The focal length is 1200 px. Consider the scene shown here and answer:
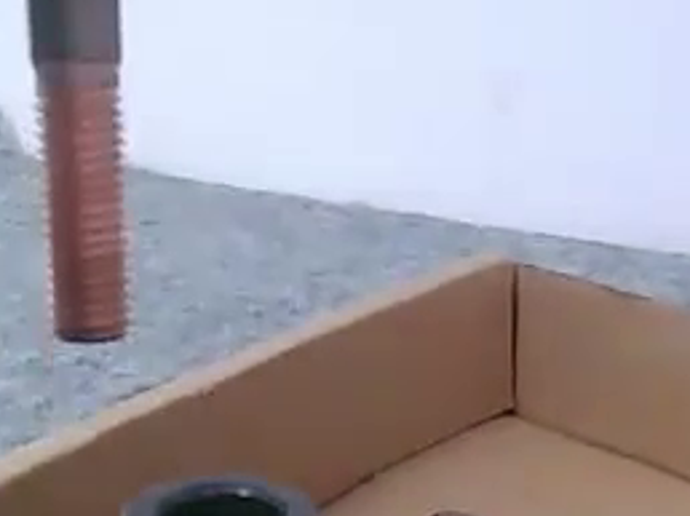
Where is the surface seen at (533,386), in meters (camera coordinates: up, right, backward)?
(-0.031, 0.045, -0.290)

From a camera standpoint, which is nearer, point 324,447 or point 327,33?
point 324,447

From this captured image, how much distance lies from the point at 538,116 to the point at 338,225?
0.259 ft

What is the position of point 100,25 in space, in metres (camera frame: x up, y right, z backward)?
(0.023, -0.024, -0.120)

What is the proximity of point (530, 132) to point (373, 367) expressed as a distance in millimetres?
192

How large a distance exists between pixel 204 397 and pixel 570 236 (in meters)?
0.239

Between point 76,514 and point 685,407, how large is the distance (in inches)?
5.36

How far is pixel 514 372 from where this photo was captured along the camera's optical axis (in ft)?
0.964

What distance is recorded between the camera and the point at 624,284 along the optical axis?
0.384m

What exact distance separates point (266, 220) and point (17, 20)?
147 millimetres

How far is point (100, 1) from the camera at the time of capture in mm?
120

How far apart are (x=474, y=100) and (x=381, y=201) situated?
0.053 metres

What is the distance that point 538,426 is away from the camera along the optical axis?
290 millimetres

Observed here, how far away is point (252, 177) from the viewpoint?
18.70 inches

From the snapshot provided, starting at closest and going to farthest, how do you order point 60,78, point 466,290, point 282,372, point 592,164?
point 60,78, point 282,372, point 466,290, point 592,164

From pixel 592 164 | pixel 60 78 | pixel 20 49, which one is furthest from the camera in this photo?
pixel 20 49

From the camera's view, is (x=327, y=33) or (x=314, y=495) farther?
(x=327, y=33)

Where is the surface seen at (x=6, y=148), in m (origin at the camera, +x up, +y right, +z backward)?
(0.047, -0.144, -0.515)

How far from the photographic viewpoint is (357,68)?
44.5cm

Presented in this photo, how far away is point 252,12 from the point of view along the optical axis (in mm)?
455

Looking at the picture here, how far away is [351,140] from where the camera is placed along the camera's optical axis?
0.454m

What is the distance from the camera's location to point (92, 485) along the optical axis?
201 millimetres

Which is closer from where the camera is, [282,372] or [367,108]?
[282,372]
